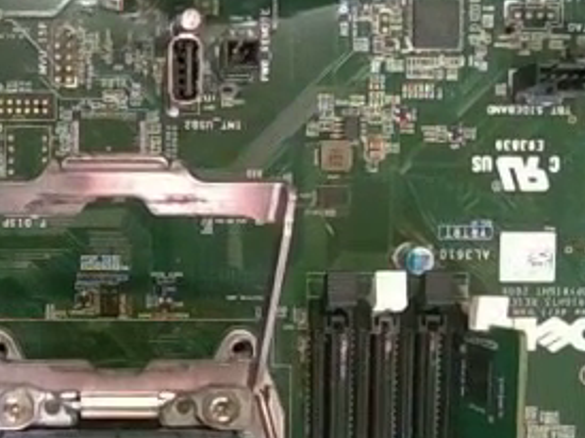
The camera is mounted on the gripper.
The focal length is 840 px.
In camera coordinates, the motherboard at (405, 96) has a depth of 20 cm.
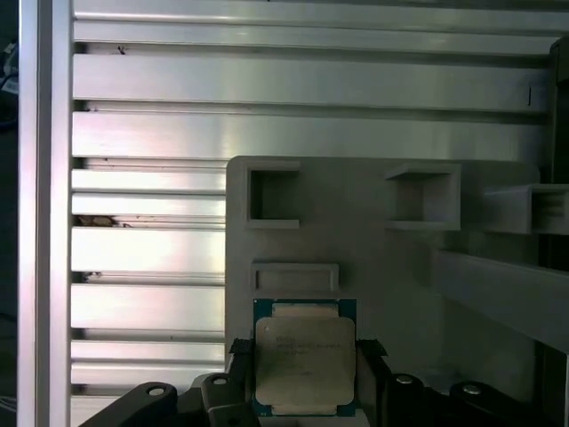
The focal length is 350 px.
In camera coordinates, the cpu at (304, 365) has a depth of 14 cm.
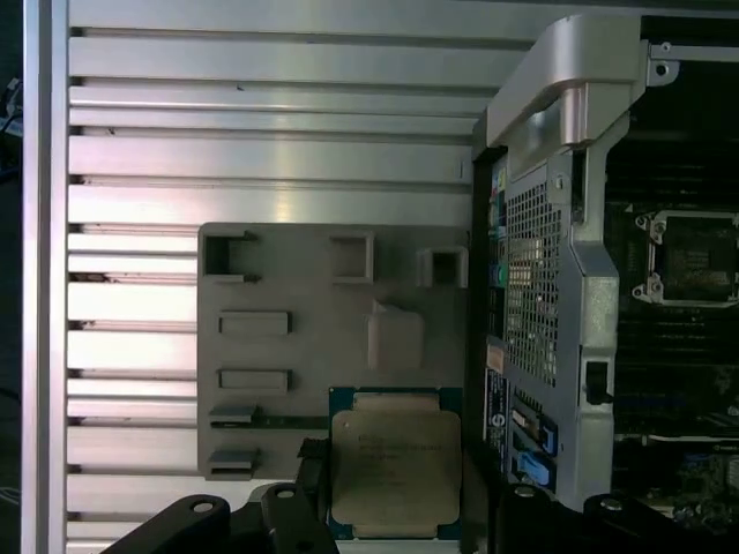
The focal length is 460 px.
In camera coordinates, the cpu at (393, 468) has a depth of 14 cm.
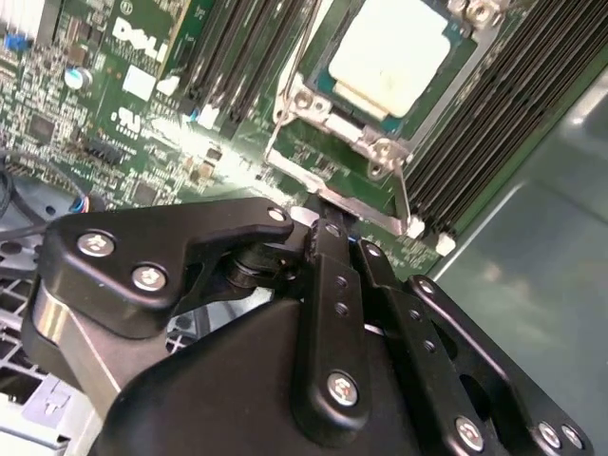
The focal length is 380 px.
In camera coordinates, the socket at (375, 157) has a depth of 19 cm.
